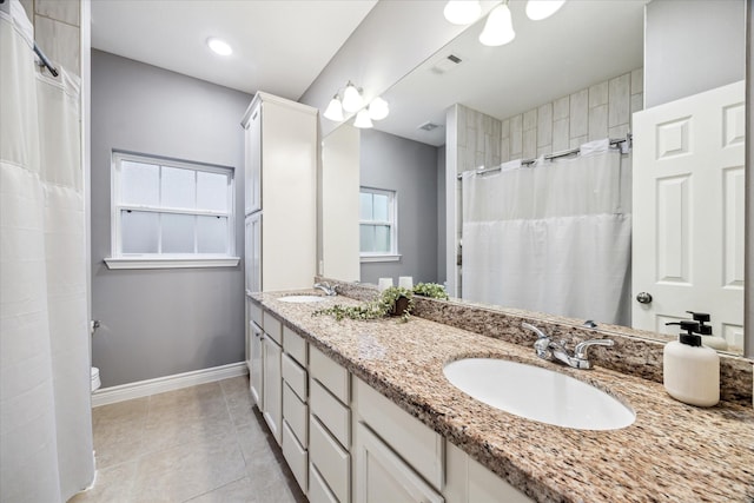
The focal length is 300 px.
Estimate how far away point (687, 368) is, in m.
0.635
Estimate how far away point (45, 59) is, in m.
1.169
